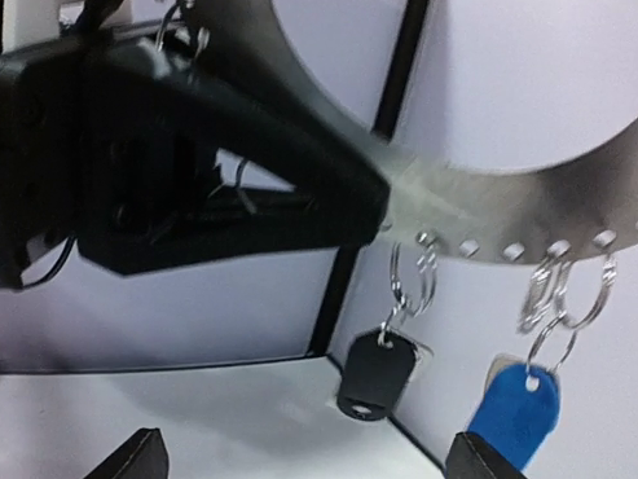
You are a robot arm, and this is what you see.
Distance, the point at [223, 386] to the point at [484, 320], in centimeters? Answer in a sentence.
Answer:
The real-world distance between the point at [223, 386] and the point at [484, 320] is approximately 42.3 cm.
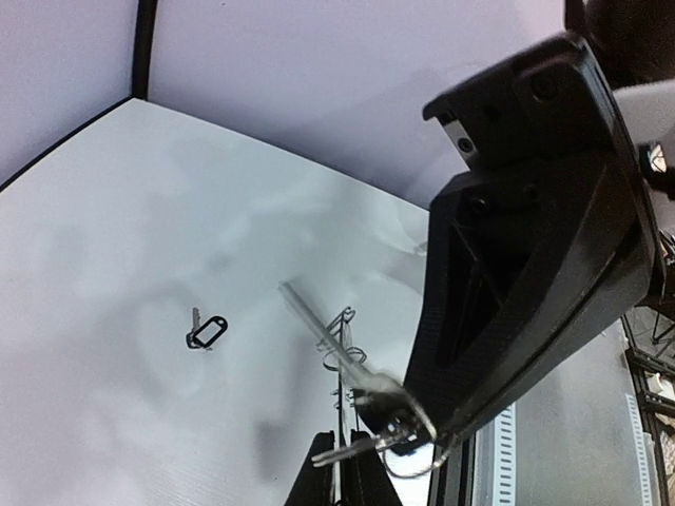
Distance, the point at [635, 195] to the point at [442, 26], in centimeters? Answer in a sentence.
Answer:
The real-world distance between the point at [635, 195] and the point at [442, 26] is approximately 57.8 cm.
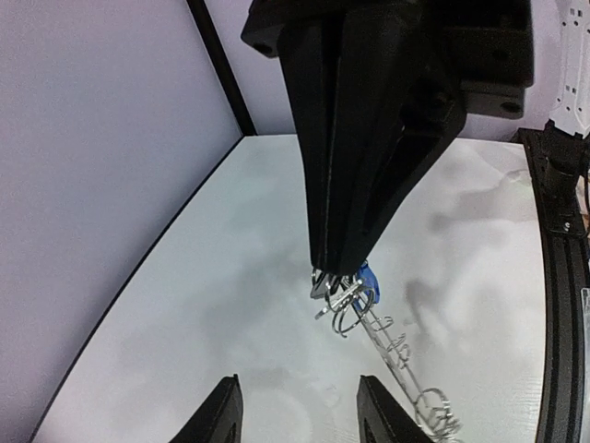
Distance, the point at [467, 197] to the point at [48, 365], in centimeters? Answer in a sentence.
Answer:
The real-world distance between the point at [467, 197] and the point at [48, 365] is approximately 81.9 cm.
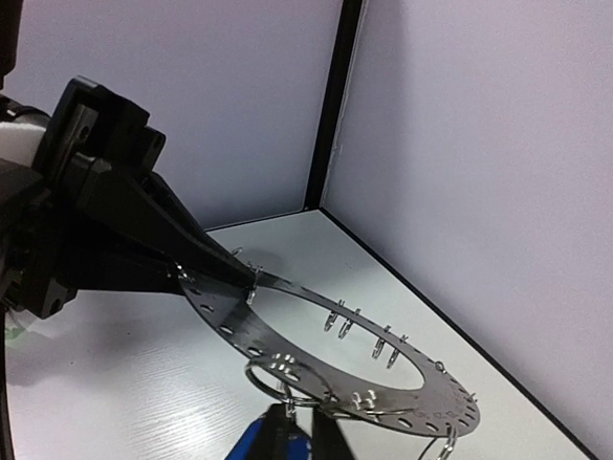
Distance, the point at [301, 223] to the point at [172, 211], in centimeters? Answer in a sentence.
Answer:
The real-world distance between the point at [301, 223] and the point at [172, 211] is approximately 64.9 cm.
